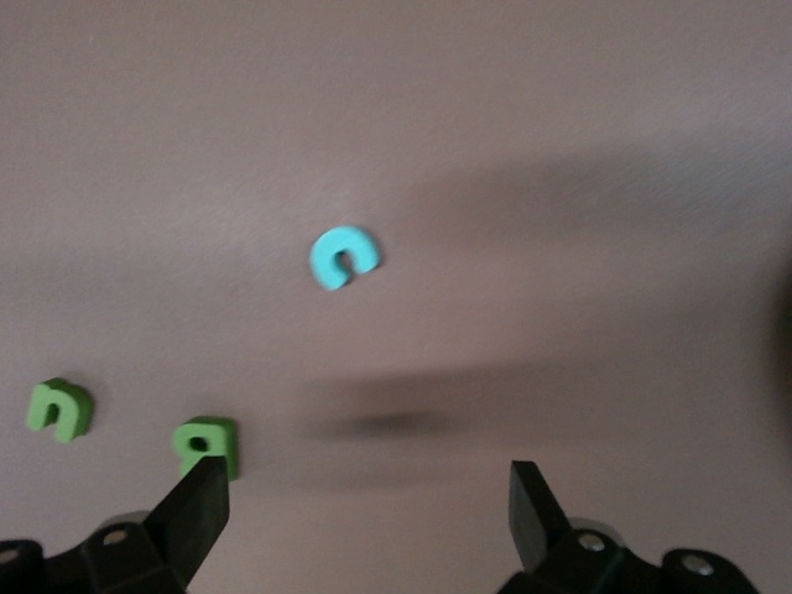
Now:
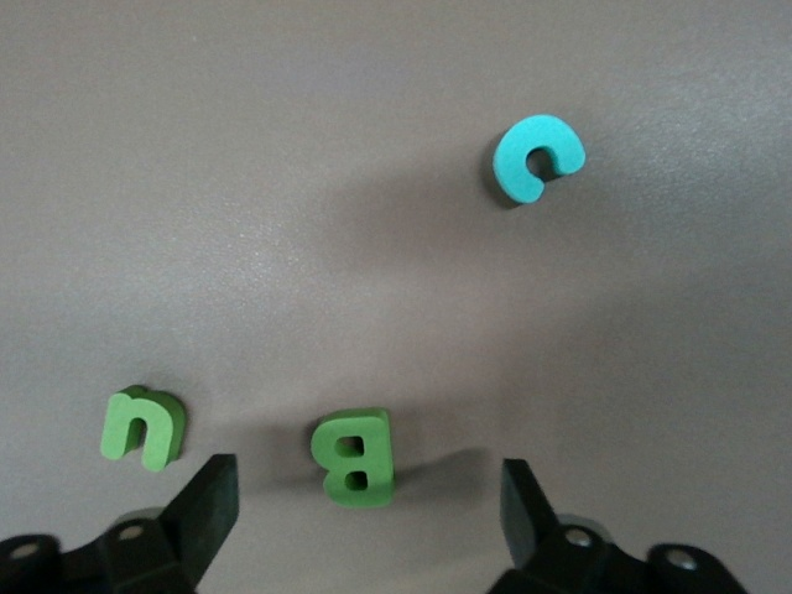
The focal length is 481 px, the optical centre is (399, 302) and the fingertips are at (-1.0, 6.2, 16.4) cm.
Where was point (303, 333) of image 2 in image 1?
[178, 357]
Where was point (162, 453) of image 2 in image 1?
[70, 430]
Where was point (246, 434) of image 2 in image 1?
[133, 424]
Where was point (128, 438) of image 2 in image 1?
[45, 417]
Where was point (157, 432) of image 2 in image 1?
[67, 415]
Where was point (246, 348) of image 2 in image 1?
[138, 363]
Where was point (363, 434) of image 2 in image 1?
[209, 437]
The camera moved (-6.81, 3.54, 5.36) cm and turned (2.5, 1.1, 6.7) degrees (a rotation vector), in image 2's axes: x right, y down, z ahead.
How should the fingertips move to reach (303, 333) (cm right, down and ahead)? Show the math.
In image 1: (178, 357)
Lens distortion: small
Corrected for the turn = (178, 357) rotated by (-2.5, -1.1, -6.7) degrees = (174, 405)
Disparity in x = 174 - 303 = -129 px
Pixels from centre = 174 - 399 = -225 px
Depth = (focal length * move right - pixels from centre * move ahead) / disparity = (481 * (-6.81) - (-225) * 5.36) / (-129) = (-3275.61 - (-1206)) / (-129) = -2069.61 / (-129) = 16.0 cm
Right of the camera = (x - centre x) * depth / focal length = (303 - 399) * 16.0 / 481 = -3.2 cm
Down from the camera = (y - centre y) * depth / focal length = (333 - 302) * 16.0 / 481 = 1.0 cm
Offset = (right, down, depth) - fingertips = (-3.2, 1.0, 16.0) - (-1.0, 6.2, 16.4) = (-2.2, -5.2, -0.4) cm
Would closing now pinch that exact spot? no
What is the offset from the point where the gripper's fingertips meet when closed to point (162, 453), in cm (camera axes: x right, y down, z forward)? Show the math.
In image 1: (70, 430)
Lens distortion: small
Corrected for the turn = (70, 430) rotated by (-2.5, -1.1, -6.7) degrees = (70, 494)
Disparity in x = 70 - 162 = -92 px
Pixels from centre = 70 - 399 = -329 px
Depth = (focal length * move right - pixels from centre * move ahead) / disparity = (481 * (-6.81) - (-329) * 5.36) / (-92) = (-3275.61 - (-1763.44)) / (-92) = -1512.17 / (-92) = 16.4 cm
Right of the camera = (x - centre x) * depth / focal length = (162 - 399) * 16.4 / 481 = -8.1 cm
Down from the camera = (y - centre y) * depth / focal length = (453 - 302) * 16.4 / 481 = 5.1 cm
Offset = (right, down, depth) - fingertips = (-8.1, 5.1, 16.4) - (-1.0, 6.2, 16.4) = (-7.1, -1.1, 0.0) cm
Would closing now pinch that exact spot? no
